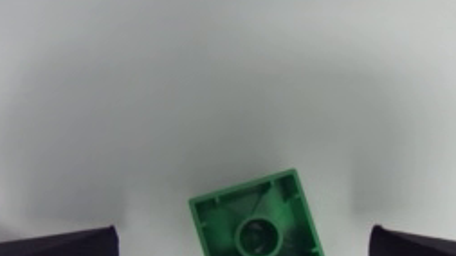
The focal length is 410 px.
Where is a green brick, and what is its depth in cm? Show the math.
Position in the image: (251, 217)
Opposite edges: (204, 254), (312, 220)
Size in pixels = sqrt((312 - 204)^2 + (254 - 220)^2) = 113 px
True size ≈ 3.2 cm
Distance = focal length * true size / size in pixels = 410 * 3.2 / 113 = 11.6 cm
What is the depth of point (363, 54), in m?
0.152
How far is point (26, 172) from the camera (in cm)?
13.1
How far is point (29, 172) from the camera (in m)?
0.131
